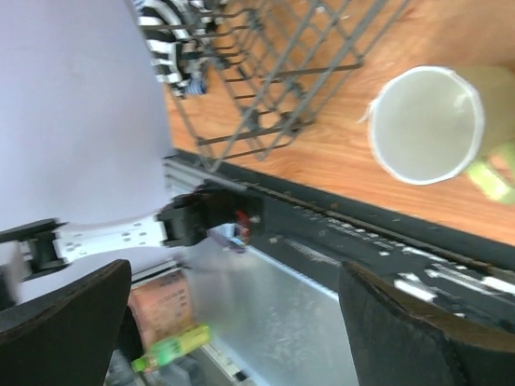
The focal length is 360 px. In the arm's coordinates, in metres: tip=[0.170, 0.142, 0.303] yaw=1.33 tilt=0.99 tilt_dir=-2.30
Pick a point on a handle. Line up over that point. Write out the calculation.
Handle: at (503, 190)
Spot straight below the gripper: (451, 179)
Offset right in the image ~ 0.029 m
Offset up in the image ~ -0.002 m
Image right, in the arm's axes = (cos(yaw), sin(yaw)) = (cos(1.33), sin(1.33)) = (0.238, 0.971)
Image up, in the arm's axes = (-sin(yaw), cos(yaw)) = (-0.971, 0.238)
Move = offset right * image right + offset up * image up = 0.029 * (0.238, 0.971) + (-0.002) * (-0.971, 0.238) = (0.009, 0.028) m
Target = tip + move = (0.170, 0.142) + (0.009, 0.028) = (0.179, 0.170) m
Length of the move = sqrt(0.009**2 + 0.028**2) = 0.029 m
Already lined up (within 0.02 m)? 0.029 >= 0.02, so no
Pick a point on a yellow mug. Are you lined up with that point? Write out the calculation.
Yellow mug: at (440, 120)
Spot straight below the gripper: (451, 179)
Offset right in the image ~ -0.056 m
Offset up in the image ~ 0.020 m
Image right, in the arm's axes = (cos(yaw), sin(yaw)) = (cos(1.33), sin(1.33)) = (0.238, 0.971)
Image up, in the arm's axes = (-sin(yaw), cos(yaw)) = (-0.971, 0.238)
Move = offset right * image right + offset up * image up = -0.056 * (0.238, 0.971) + 0.020 * (-0.971, 0.238) = (-0.033, -0.050) m
Target = tip + move = (0.170, 0.142) + (-0.033, -0.050) = (0.137, 0.092) m
Length of the move = sqrt((-0.033)**2 + (-0.050)**2) = 0.060 m
Lined up (within 0.02 m)? 0.060 >= 0.02, so no
